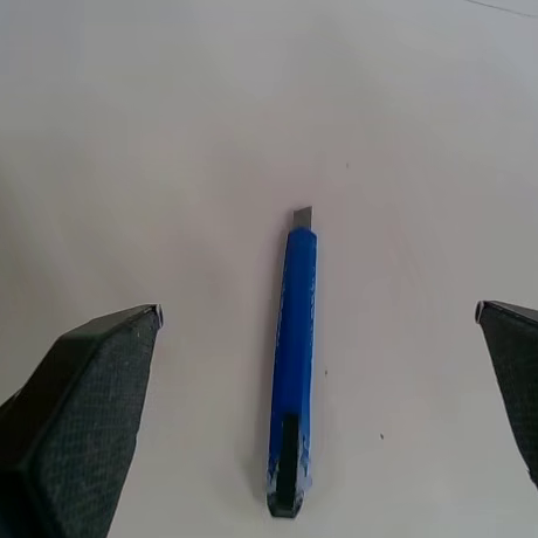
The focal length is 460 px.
the blue cutter camera range ... 18.1 centimeters
the blue cutter span across ... 1.6 centimeters
the blue cutter length ... 12.9 centimeters
